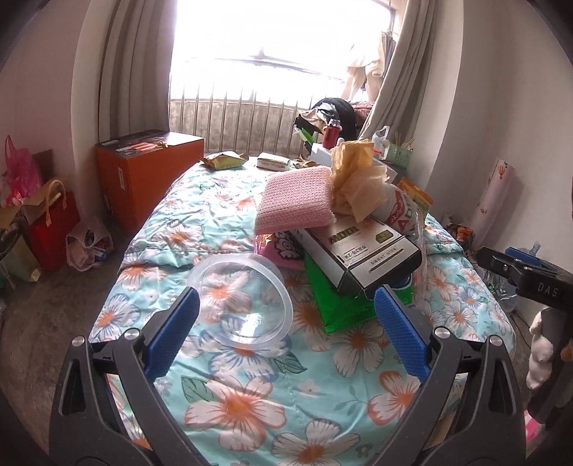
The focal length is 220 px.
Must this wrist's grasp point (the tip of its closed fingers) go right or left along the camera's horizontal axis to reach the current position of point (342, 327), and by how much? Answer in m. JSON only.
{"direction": "right", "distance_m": 0.052}

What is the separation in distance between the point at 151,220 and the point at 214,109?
7.084ft

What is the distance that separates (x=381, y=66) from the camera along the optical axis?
4.837ft

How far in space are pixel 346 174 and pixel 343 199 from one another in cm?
3.1

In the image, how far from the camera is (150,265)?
0.713 feet

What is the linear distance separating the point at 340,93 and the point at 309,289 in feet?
8.249

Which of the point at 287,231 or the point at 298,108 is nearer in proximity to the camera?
the point at 287,231

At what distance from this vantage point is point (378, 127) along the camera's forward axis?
4.460 ft

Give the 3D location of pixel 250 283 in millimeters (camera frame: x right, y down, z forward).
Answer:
(-41, 61, 233)

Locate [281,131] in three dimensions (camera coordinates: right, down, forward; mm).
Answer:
(-74, -1063, 2285)

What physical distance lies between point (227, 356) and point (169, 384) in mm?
57

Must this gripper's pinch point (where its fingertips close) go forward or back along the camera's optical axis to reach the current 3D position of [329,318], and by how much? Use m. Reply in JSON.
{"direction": "forward", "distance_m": 0.066}

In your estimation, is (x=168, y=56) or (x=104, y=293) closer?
(x=104, y=293)

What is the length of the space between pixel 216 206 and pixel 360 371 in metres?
0.298

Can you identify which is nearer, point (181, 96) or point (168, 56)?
point (168, 56)

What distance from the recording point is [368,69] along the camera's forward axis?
1.602 m

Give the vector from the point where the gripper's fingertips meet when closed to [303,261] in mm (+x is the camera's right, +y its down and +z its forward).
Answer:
(18, 4, 121)

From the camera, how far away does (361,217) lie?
0.721ft

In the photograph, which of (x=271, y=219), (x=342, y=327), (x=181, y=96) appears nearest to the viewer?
(x=342, y=327)

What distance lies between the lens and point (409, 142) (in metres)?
1.300

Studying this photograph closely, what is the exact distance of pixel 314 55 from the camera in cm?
191.3

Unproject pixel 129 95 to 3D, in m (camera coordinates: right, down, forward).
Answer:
(-0.938, -0.781, 0.864)

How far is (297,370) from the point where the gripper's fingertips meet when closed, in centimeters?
9.0

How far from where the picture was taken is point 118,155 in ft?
2.278

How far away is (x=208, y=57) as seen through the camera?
1607mm

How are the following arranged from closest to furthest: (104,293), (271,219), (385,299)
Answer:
(385,299)
(271,219)
(104,293)

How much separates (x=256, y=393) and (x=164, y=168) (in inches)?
37.40
